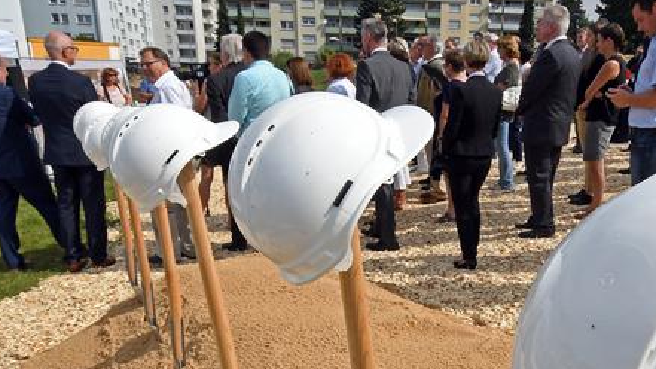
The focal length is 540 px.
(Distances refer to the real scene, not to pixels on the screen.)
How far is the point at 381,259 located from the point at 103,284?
10.2 feet

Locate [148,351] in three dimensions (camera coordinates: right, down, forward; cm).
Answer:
(-133, 129, 437)

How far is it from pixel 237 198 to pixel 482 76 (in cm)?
407

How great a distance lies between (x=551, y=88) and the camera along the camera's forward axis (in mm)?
5336

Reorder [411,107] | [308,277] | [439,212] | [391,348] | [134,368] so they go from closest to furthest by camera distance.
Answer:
[308,277]
[411,107]
[391,348]
[134,368]
[439,212]

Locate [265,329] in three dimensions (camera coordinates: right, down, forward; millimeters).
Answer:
(-417, 1046, 3961)

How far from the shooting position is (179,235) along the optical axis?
22.3 feet

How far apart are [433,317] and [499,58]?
657 centimetres

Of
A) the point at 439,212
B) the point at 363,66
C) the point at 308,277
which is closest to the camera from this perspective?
the point at 308,277

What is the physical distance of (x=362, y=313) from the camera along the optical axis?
176cm

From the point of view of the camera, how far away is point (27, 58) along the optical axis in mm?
13661

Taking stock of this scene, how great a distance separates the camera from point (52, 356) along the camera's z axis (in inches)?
192

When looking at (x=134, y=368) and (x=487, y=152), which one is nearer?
(x=134, y=368)

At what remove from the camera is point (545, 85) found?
5330 millimetres

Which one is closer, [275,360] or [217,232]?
[275,360]

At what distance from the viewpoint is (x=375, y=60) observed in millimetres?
6355

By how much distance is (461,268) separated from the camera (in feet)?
17.6

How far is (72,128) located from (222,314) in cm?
456

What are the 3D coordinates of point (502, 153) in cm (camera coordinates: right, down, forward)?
(274, -48, 808)

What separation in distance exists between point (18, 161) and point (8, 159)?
0.10m

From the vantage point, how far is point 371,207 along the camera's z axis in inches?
275

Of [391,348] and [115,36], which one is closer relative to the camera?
[391,348]

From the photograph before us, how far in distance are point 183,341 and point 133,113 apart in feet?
5.59
